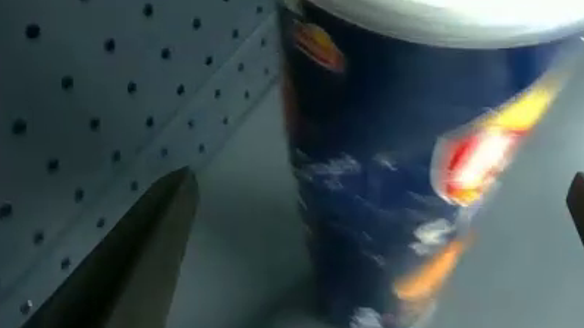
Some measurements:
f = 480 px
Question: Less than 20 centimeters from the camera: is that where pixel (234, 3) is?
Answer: no

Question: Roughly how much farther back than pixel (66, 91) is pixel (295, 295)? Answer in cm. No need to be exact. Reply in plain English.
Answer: Depth difference is 4 centimeters.

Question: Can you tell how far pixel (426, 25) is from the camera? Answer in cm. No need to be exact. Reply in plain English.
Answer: Around 8 centimeters.

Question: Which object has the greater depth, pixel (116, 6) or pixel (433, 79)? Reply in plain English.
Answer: Pixel (116, 6) is further away.

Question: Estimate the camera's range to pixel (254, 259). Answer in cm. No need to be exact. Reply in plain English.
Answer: That's 27 centimeters.

